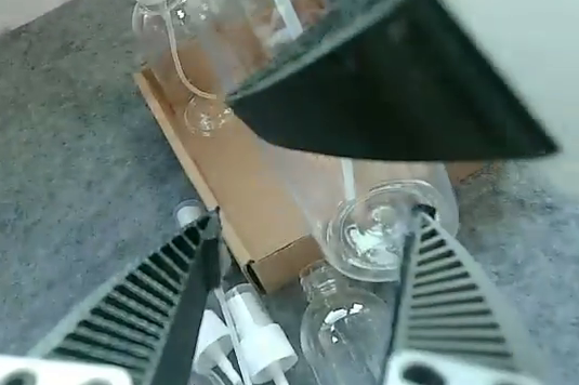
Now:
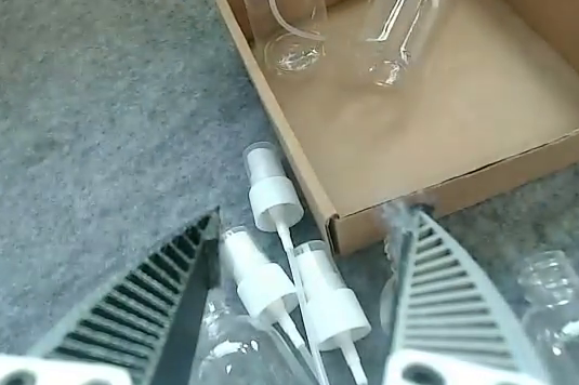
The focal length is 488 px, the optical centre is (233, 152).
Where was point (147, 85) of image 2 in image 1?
[82, 158]
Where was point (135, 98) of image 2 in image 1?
[71, 172]
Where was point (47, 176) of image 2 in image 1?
out of view
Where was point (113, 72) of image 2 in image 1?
[48, 150]
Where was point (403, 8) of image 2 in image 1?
moved
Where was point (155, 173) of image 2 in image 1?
[95, 240]
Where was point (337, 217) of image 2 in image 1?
[252, 262]
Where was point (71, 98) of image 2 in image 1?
[10, 179]
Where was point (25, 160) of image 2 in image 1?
out of view
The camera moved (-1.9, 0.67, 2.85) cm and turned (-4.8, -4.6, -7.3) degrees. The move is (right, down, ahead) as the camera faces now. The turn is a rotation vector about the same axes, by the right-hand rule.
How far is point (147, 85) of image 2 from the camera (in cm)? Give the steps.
Match in image 1: (82, 158)
Lens distortion: small
Corrected for the turn = (82, 158) rotated by (4.8, 4.6, 7.3) degrees = (126, 101)
Parallax in x = 126 - 147 = -21 px
Pixels from centre = 126 - 233 = -107 px
Depth = (focal length × move right - pixels from centre × move ahead) / parallax = (488 × (-1.9) - (-107) × 2.85) / (-21) = (-927.2 - (-304.95)) / (-21) = -622.25 / (-21) = 29.6 cm
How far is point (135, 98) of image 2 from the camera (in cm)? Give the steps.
Match in image 1: (71, 172)
Lens distortion: small
Corrected for the turn = (71, 172) rotated by (4.8, 4.6, 7.3) degrees = (115, 113)
Parallax in x = 115 - 135 = -20 px
Pixels from centre = 115 - 233 = -118 px
Depth = (focal length × move right - pixels from centre × move ahead) / parallax = (488 × (-1.9) - (-118) × 2.85) / (-20) = (-927.2 - (-336.3)) / (-20) = -590.9 / (-20) = 29.5 cm
